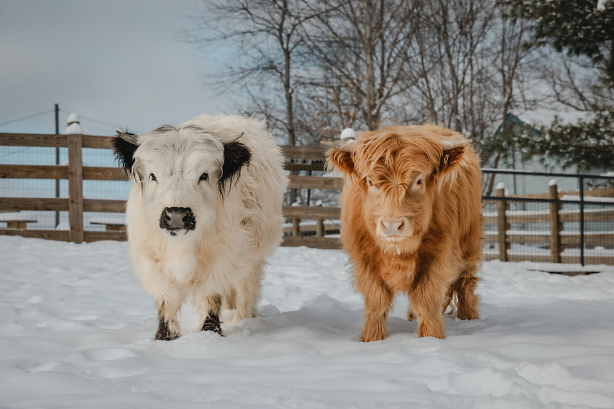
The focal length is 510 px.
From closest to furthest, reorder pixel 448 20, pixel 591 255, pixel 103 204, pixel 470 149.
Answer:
pixel 470 149
pixel 103 204
pixel 591 255
pixel 448 20

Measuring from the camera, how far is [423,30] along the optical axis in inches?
697

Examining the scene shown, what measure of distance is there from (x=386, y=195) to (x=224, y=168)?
1207 mm

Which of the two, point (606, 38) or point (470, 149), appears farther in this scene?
point (606, 38)

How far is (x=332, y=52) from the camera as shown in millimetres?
17359

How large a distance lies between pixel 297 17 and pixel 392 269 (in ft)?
49.2

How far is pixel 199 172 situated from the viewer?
334 cm

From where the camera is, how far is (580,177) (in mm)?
8656

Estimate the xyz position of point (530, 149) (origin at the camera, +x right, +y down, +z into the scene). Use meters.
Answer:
(5.20, -1.27, 11.81)

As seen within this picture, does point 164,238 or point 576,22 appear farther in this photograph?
point 576,22

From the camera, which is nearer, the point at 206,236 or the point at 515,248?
the point at 206,236

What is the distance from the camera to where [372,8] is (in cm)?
1556

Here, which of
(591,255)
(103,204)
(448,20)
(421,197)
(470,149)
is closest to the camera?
(421,197)

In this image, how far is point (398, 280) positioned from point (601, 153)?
9.80 m

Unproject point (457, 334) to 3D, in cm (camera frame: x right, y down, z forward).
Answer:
(107, 93, 362)

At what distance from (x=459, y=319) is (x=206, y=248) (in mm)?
2183

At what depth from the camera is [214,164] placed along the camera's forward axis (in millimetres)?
3475

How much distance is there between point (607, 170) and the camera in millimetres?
12625

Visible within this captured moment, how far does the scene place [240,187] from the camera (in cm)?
396

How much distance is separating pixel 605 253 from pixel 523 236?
173 cm

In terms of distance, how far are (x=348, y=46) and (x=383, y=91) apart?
1.81m

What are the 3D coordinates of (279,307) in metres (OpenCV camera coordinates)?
(-0.28, 1.05, 5.17)

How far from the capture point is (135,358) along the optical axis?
293 centimetres
